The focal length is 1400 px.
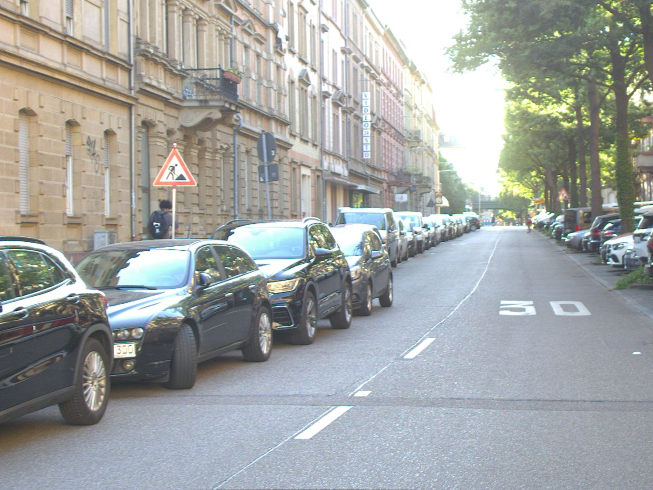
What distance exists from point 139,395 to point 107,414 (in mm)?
2149

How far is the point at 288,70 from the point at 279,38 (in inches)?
85.6

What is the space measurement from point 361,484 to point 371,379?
564 centimetres

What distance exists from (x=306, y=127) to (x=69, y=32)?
32293mm

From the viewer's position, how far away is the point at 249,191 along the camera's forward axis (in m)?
48.7

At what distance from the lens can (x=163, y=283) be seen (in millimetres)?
16166

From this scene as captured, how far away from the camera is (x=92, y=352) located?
10.8 meters

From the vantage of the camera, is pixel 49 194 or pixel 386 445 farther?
pixel 49 194

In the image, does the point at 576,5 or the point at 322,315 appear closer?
the point at 322,315

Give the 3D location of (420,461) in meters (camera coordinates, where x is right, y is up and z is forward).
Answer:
(0.63, -1.43, 9.36)

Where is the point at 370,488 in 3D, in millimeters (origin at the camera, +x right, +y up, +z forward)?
(263, -1437, 8325)

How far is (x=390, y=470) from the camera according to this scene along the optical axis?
8.99 metres

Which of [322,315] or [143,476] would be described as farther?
[322,315]

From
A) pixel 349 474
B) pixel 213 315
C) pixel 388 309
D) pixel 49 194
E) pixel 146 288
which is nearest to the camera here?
pixel 349 474

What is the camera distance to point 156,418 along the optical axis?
11.5 metres

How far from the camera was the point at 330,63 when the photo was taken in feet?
226

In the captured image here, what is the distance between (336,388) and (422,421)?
2106mm

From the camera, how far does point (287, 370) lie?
15.1m

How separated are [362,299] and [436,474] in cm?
1224

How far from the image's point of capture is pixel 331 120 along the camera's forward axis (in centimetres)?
6858

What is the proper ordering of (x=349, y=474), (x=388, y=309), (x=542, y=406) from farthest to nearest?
(x=388, y=309)
(x=542, y=406)
(x=349, y=474)

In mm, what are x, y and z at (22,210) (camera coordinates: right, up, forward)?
(-5777, 641, 26465)

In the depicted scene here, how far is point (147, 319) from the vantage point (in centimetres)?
1287
